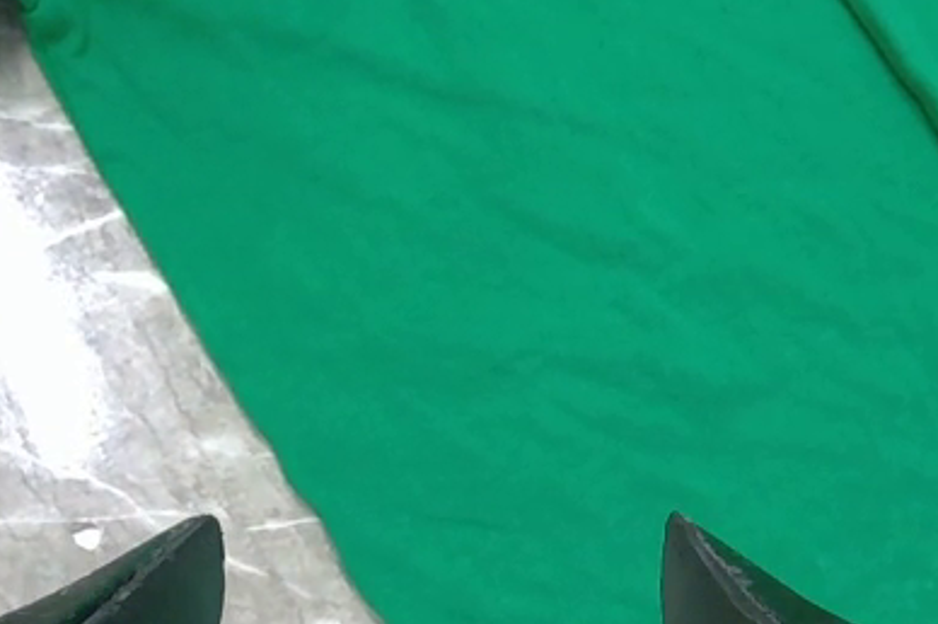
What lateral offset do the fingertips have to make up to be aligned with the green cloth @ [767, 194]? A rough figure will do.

11 cm to the right to line up with the green cloth @ [767, 194].

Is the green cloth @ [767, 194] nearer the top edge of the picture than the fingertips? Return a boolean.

True.

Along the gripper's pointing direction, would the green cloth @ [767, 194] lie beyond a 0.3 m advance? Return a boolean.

false

